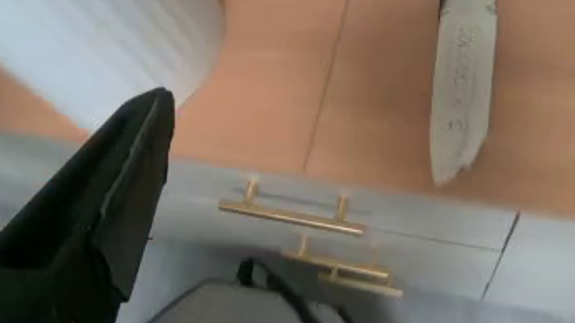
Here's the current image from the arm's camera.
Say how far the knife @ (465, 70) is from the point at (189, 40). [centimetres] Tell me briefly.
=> 21.2 centimeters
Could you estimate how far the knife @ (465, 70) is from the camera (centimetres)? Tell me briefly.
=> 39.5 centimeters.
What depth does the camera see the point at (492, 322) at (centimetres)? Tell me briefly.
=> Somewhere near 106.7 centimeters.
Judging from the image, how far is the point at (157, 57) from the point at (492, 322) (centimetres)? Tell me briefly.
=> It's about 92.5 centimeters.
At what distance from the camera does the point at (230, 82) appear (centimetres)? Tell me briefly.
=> Looks like 46.2 centimeters.
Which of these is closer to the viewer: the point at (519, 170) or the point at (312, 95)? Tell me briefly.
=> The point at (519, 170) is in front.
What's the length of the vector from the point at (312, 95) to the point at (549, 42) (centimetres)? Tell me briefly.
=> Best guess: 19.1 centimeters.
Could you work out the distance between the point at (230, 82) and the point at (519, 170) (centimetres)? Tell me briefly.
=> I get 24.1 centimeters.
